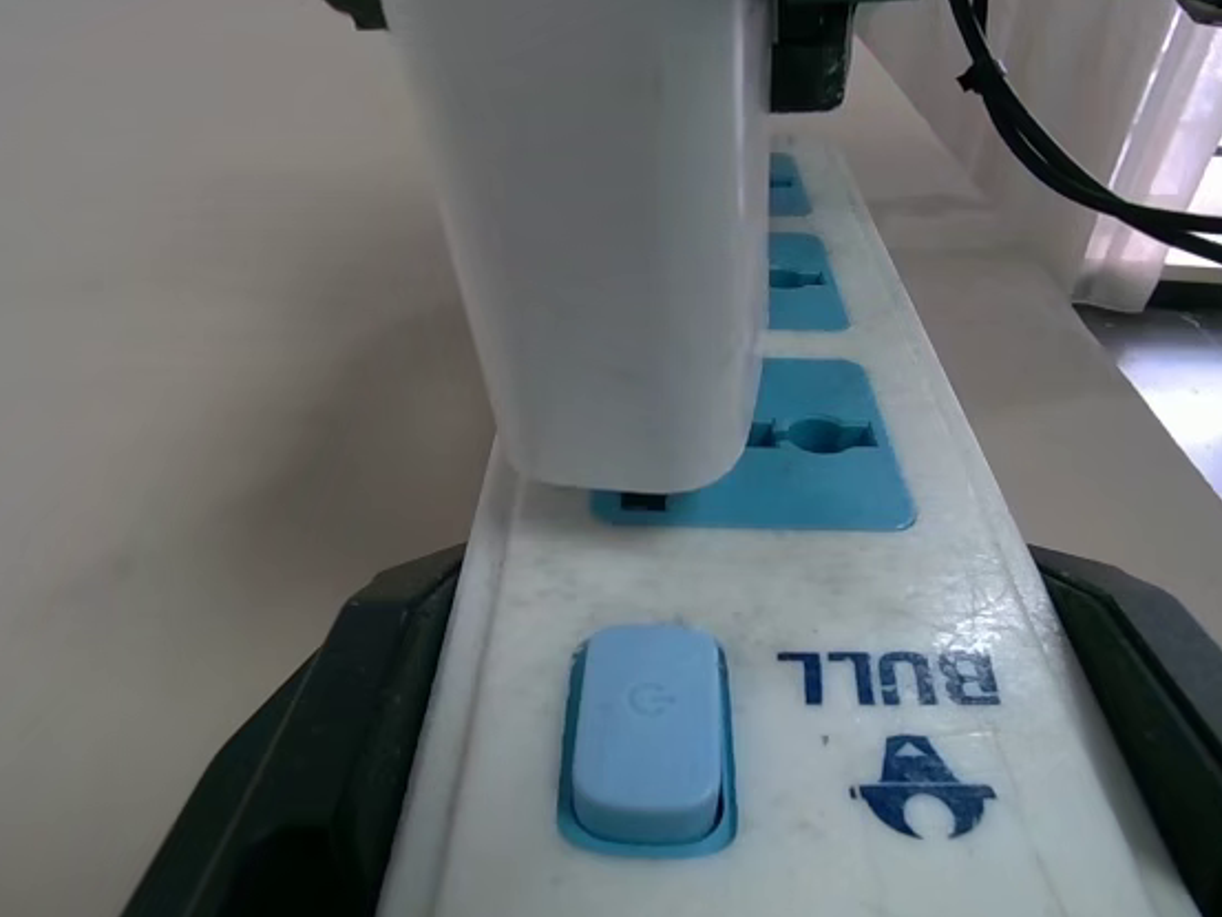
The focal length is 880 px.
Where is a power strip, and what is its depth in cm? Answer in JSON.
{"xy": [891, 617], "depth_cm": 7.7}
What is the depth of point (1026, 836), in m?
0.062
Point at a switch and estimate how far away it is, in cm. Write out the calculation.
Location: (648, 730)
Edge pixels: (643, 842), (654, 626)
Size in pixels = √((654 − 643)² + (842 − 626)²) = 216 px
Actual size ≈ 1.7 cm
Distance from the camera = focal length × actual size ÷ size in pixels = 880 × 1.7 ÷ 216 = 6.9 cm
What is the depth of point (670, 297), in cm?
7.0
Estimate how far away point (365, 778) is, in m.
0.063
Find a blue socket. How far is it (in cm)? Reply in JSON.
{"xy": [825, 440], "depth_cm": 10.1}
